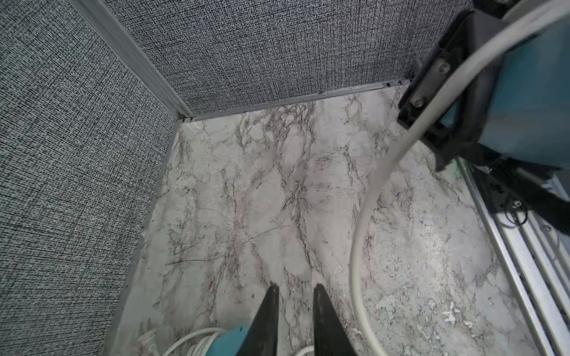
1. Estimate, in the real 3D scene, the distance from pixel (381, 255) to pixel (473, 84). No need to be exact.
It comes to 0.32 meters.
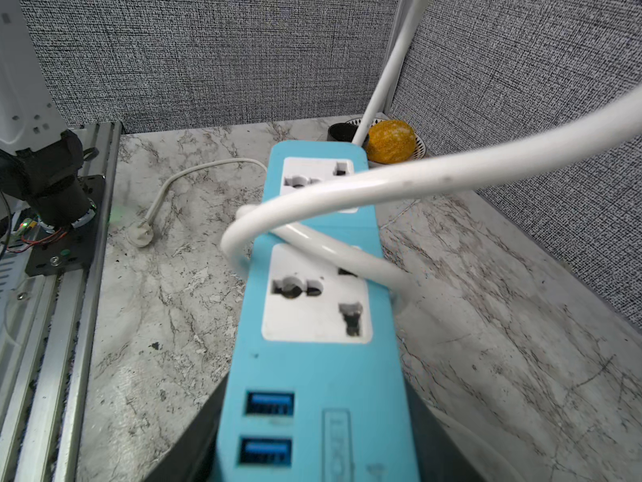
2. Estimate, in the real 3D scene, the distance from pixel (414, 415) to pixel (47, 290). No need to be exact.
It comes to 0.47 meters.
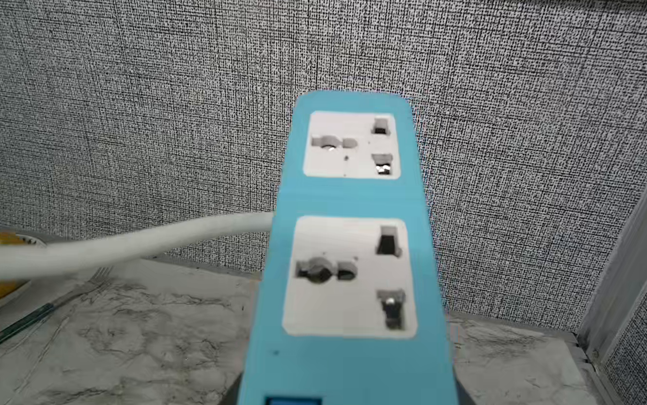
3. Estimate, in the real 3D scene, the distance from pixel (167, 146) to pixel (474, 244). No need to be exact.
It comes to 0.52 meters.
